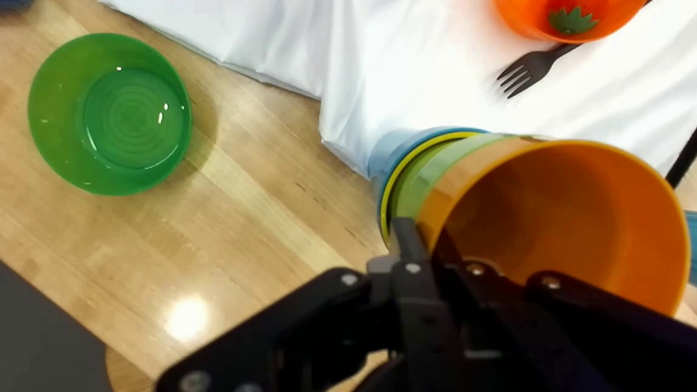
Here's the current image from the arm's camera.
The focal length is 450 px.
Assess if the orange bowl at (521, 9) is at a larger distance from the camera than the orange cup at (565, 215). Yep.
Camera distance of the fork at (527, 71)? 38.3 centimeters.
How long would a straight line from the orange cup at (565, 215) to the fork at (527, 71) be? 22.2 centimeters.
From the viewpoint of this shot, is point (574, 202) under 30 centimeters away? Yep.
